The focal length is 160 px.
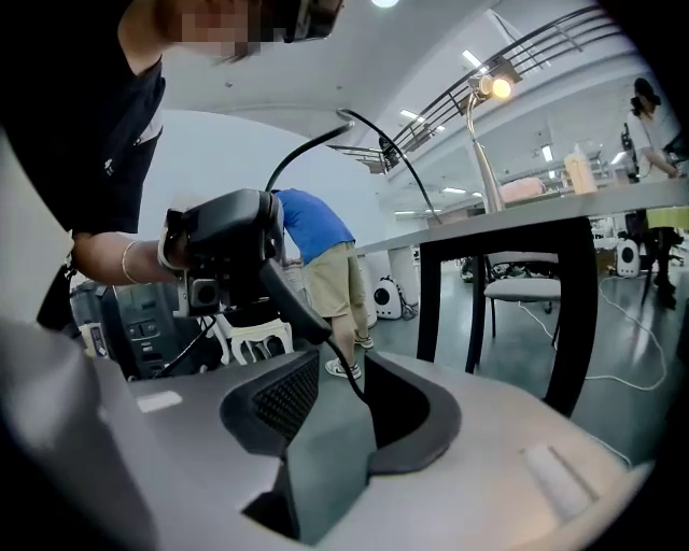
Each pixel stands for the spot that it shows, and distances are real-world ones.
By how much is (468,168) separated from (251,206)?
5206mm

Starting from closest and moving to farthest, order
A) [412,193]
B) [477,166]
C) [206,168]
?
[206,168] < [477,166] < [412,193]

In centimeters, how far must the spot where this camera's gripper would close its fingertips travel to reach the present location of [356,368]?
98.8

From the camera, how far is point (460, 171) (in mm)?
3367

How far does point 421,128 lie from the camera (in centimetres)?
303.8

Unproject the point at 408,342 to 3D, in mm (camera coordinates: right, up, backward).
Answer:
(526, -554, -1153)

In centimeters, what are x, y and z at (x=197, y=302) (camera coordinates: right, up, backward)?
(-14.2, -3.1, -12.9)

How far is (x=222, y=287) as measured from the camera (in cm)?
15.6

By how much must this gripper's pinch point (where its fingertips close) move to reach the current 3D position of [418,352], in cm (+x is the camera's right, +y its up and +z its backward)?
(22.8, -17.8, -30.4)

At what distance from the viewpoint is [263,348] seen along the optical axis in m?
1.081

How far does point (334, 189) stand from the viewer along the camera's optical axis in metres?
2.017

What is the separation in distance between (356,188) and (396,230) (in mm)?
4648

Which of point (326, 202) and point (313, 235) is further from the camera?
point (326, 202)

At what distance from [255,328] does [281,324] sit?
17.1 cm

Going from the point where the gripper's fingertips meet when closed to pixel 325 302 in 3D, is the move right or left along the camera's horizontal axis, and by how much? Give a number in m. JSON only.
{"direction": "left", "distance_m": 0.079}

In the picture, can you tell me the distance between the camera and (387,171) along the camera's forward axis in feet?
13.962

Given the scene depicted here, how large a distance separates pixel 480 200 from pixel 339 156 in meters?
6.007

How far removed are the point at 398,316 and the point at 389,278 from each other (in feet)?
1.377

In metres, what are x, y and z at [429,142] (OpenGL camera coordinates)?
(1.816, 2.659, -2.590)

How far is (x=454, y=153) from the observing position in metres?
2.413

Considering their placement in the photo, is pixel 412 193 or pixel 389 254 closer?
pixel 389 254

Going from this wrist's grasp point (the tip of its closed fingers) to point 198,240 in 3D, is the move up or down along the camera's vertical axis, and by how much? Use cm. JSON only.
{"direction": "up", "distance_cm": 7.8}

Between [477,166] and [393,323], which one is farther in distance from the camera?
[477,166]

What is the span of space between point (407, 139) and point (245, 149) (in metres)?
4.180

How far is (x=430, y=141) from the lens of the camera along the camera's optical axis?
255.8cm

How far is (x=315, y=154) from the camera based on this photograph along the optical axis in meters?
1.920

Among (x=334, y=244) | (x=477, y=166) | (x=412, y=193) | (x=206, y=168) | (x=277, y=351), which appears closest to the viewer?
(x=334, y=244)
